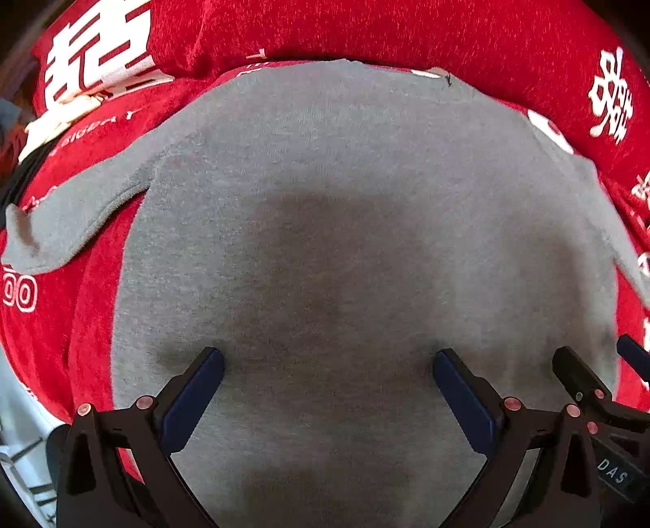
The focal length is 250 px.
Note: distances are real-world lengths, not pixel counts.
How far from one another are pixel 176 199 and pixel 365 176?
11.9cm

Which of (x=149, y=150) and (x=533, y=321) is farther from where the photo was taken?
(x=149, y=150)

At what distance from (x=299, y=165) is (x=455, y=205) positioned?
0.320ft

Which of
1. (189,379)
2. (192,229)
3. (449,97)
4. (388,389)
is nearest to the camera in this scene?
(189,379)

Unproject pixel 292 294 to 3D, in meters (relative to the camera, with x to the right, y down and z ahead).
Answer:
(-0.016, 0.009, 0.120)

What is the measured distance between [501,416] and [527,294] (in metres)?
0.102

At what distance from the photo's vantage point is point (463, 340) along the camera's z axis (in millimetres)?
114

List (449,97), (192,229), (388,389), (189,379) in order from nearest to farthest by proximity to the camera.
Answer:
(189,379), (388,389), (192,229), (449,97)

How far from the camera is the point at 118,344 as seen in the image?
10.9cm

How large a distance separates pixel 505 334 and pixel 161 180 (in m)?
0.239

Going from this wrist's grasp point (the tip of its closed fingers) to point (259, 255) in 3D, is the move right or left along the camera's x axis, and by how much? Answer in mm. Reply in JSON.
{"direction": "left", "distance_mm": 34}

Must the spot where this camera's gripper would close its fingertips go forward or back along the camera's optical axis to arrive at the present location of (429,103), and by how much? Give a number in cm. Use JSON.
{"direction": "forward", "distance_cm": 5.1}

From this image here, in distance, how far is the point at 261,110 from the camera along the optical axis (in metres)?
0.158

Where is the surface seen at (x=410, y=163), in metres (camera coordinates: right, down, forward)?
(0.054, -0.071, 0.143)

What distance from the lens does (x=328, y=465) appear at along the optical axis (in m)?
0.098

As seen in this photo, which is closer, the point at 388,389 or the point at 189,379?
the point at 189,379

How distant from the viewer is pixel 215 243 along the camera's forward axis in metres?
0.127

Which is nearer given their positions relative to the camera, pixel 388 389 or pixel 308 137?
pixel 388 389

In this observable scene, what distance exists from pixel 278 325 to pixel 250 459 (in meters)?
0.074

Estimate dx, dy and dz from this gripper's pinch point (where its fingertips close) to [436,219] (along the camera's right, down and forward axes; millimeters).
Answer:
(64, -67, 2)

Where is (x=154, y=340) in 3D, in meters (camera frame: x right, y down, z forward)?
(-0.095, 0.036, 0.112)

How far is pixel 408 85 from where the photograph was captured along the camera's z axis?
0.200 metres

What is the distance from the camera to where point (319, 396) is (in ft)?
0.352

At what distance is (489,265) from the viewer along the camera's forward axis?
12.6cm

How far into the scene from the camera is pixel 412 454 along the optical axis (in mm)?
98

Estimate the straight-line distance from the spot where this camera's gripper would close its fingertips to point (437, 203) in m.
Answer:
0.102

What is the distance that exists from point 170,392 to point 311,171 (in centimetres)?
13.3
